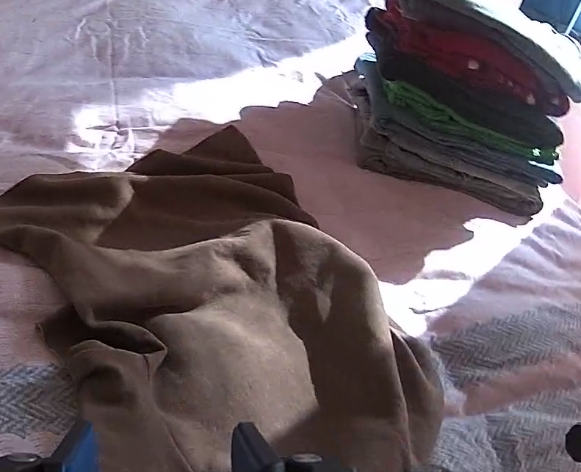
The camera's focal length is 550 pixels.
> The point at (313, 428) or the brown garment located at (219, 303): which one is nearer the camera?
The point at (313, 428)
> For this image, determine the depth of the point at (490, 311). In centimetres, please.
60.8 cm
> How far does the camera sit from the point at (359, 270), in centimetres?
50.8 cm
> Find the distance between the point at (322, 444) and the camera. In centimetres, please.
40.0 cm
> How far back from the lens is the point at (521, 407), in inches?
20.9 in
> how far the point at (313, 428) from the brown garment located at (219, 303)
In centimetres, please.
14.5 cm
